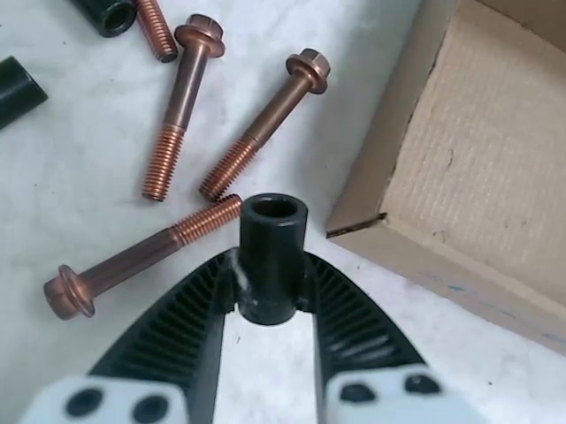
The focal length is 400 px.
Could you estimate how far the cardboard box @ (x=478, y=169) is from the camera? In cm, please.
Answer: 21.8 cm
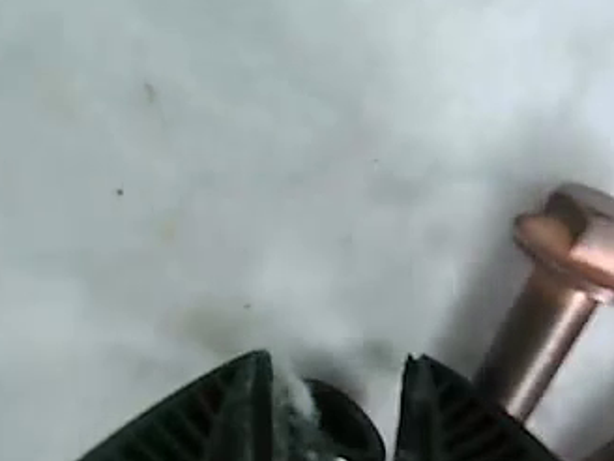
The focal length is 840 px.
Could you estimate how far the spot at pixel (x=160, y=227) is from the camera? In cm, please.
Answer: 13.1 cm
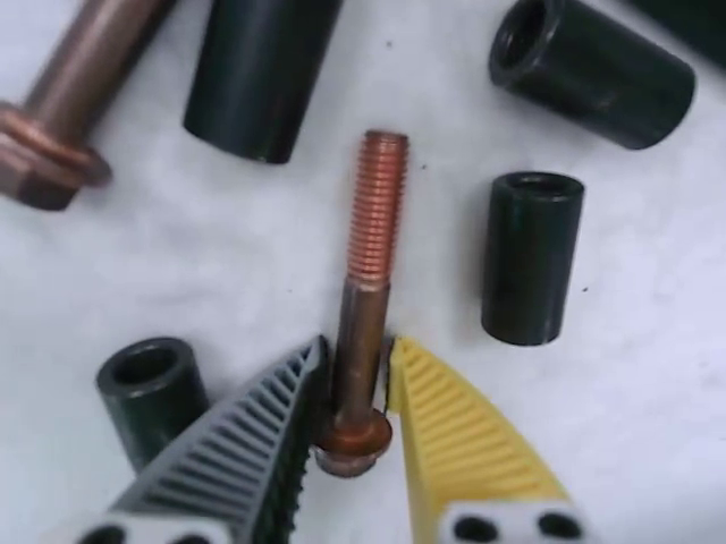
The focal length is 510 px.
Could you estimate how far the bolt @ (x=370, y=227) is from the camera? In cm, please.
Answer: 10.9 cm
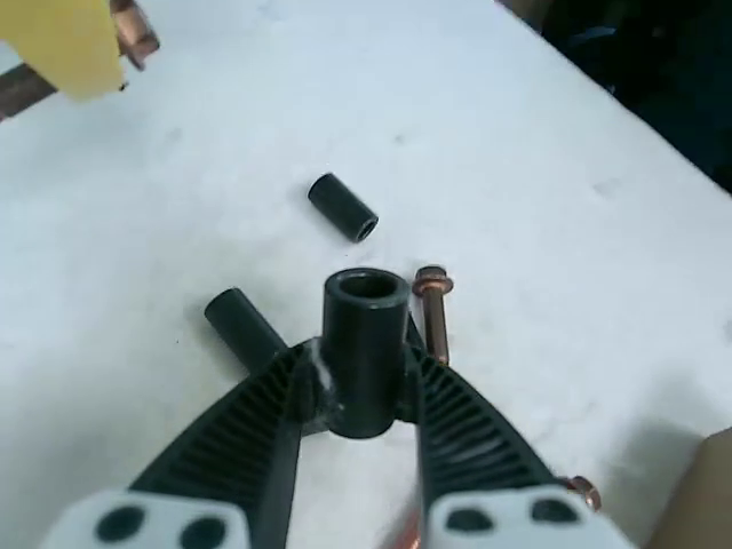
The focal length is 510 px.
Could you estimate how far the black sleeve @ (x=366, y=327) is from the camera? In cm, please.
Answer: 11.2 cm
